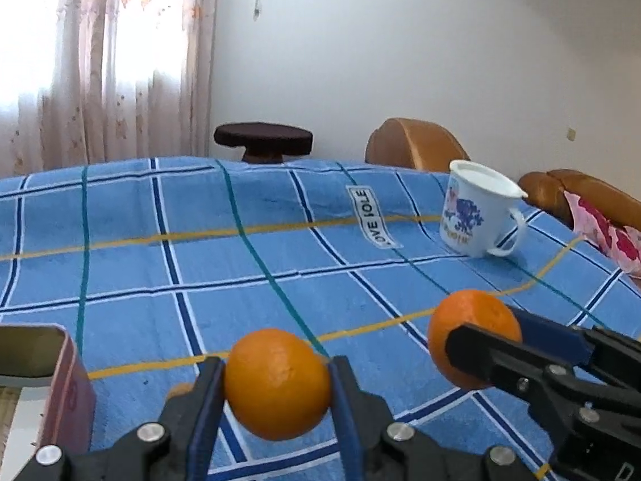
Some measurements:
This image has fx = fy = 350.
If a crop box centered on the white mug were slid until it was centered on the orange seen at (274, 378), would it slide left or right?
left

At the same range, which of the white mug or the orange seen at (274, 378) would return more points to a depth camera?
the white mug

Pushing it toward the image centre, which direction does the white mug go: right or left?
left

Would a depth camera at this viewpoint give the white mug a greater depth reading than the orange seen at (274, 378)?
yes

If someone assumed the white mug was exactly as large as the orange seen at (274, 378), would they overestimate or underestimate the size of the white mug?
underestimate

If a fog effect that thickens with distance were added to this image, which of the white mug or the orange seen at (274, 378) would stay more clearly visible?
the orange

